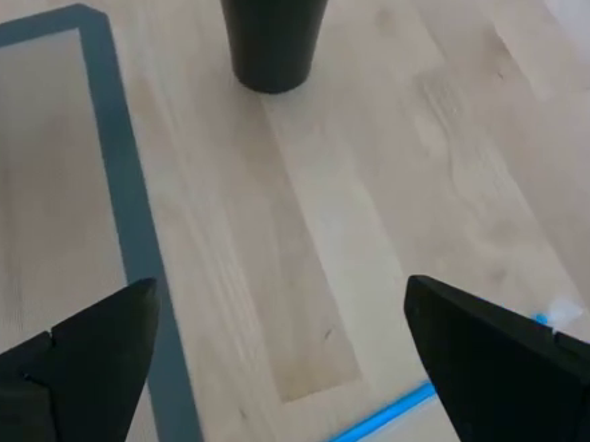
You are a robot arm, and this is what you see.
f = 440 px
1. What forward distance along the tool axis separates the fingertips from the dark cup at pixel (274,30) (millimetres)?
180
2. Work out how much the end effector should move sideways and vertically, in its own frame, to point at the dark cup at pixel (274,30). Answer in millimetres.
11 right, 70 up
